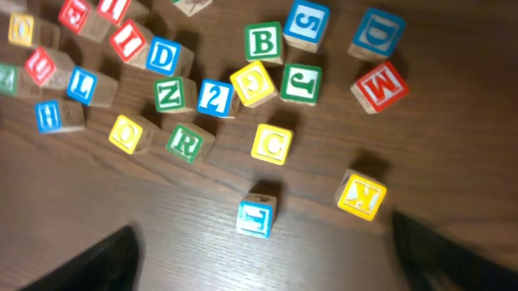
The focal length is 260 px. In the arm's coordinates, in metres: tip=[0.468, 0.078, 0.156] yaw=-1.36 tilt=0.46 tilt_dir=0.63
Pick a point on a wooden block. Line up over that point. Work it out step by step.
Wooden block: at (257, 204)
Where the gripper would land: (290, 178)
Error right in the image ≈ -0.026 m
Error up in the image ≈ -0.021 m
Image right, in the arm's axes = (cos(yaw), sin(yaw)) = (cos(-1.36), sin(-1.36)) = (0.209, -0.978)
Image up, in the arm's axes = (-sin(yaw), cos(yaw)) = (0.978, 0.209)
Move = error right × image right + error up × image up = -0.026 × (0.209, -0.978) + (-0.021) × (0.978, 0.209) = (-0.026, 0.021) m
Goal = tip + move = (0.468, 0.078) + (-0.026, 0.021) = (0.442, 0.099) m
Distance to move = √((-0.026)² + 0.021²) = 0.033 m
Lined up before the move (within 0.02 m)? 0.033 ≥ 0.02, so no
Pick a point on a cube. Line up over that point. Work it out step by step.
Cube: at (360, 192)
Where the gripper would land: (290, 178)
Error right in the image ≈ 0.059 m
Error up in the image ≈ -0.006 m
Image right, in the arm's axes = (cos(yaw), sin(yaw)) = (cos(-1.36), sin(-1.36)) = (0.209, -0.978)
Image up, in the arm's axes = (-sin(yaw), cos(yaw)) = (0.978, 0.209)
Move = error right × image right + error up × image up = 0.059 × (0.209, -0.978) + (-0.006) × (0.978, 0.209) = (0.006, -0.059) m
Goal = tip + move = (0.468, 0.078) + (0.006, -0.059) = (0.474, 0.019) m
Distance to move = √(0.006² + (-0.059)²) = 0.059 m
Lined up before the move (within 0.02 m)? 0.059 ≥ 0.02, so no
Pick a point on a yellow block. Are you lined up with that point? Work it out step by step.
Yellow block: at (272, 141)
Where the gripper would land: (290, 178)
Error right in the image ≈ -0.013 m
Error up in the image ≈ 0.034 m
Image right, in the arm's axes = (cos(yaw), sin(yaw)) = (cos(-1.36), sin(-1.36)) = (0.209, -0.978)
Image up, in the arm's axes = (-sin(yaw), cos(yaw)) = (0.978, 0.209)
Move = error right × image right + error up × image up = -0.013 × (0.209, -0.978) + 0.034 × (0.978, 0.209) = (0.031, 0.020) m
Goal = tip + move = (0.468, 0.078) + (0.031, 0.020) = (0.499, 0.098) m
Distance to move = √(0.031² + 0.020²) = 0.037 m
Lined up (within 0.02 m)? 0.037 ≥ 0.02, so no
